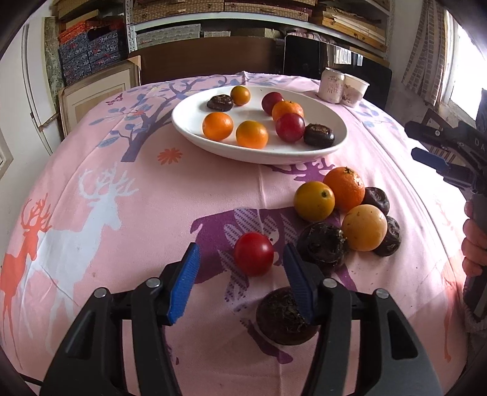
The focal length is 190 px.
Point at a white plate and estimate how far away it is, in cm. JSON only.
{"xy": [190, 111], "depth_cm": 26.4}
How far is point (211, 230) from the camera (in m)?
0.15
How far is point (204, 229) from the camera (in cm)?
15.5
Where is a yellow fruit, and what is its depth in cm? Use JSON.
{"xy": [364, 226], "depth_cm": 12.3}
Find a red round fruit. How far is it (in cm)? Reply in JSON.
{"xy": [252, 250], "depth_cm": 11.8}
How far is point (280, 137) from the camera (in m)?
0.22
